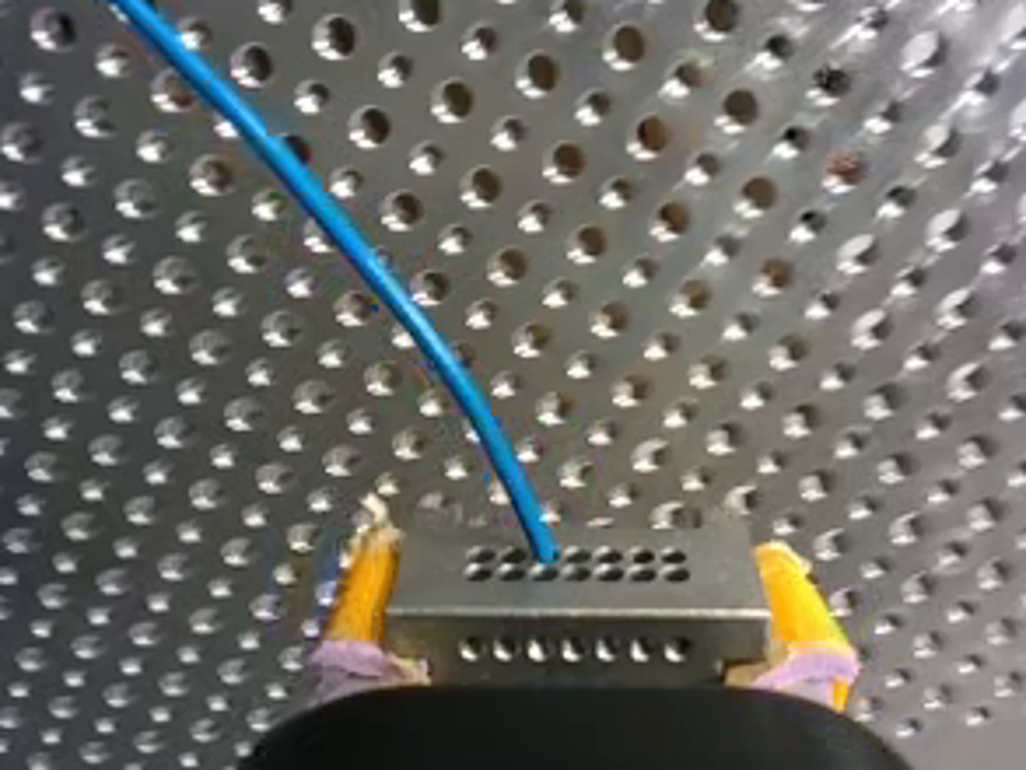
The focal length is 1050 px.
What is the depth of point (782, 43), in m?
0.228
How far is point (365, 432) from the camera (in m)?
0.278
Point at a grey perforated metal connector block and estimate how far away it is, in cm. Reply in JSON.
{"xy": [646, 614], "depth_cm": 11.3}
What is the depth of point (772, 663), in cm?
11.7
